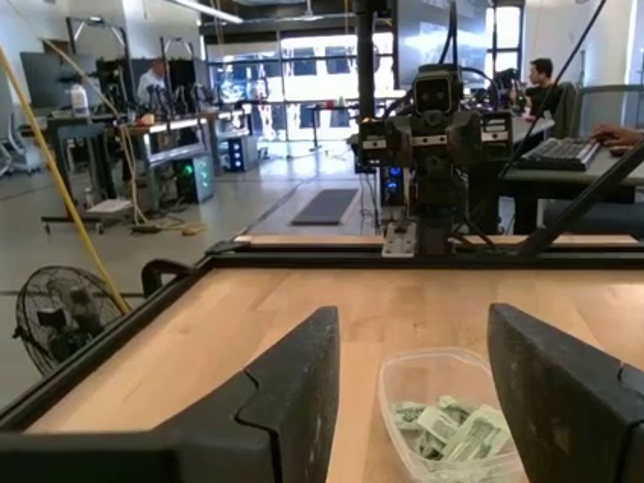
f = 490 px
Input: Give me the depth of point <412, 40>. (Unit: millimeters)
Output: In camera coordinates, point <412, 40> has a depth of 1232mm.
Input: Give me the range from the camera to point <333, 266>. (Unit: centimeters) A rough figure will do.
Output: Measured from the camera, point <333, 266> is 80cm away.
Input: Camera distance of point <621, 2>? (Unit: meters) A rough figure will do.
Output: The depth of point <621, 2> is 4.30m.
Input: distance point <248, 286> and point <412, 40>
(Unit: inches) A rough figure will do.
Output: Measured in 3D, the distance from point <248, 286> to point <412, 40> is 33in.
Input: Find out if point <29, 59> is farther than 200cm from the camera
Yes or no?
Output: Yes.
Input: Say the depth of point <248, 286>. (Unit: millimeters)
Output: Point <248, 286> is at a depth of 747mm.
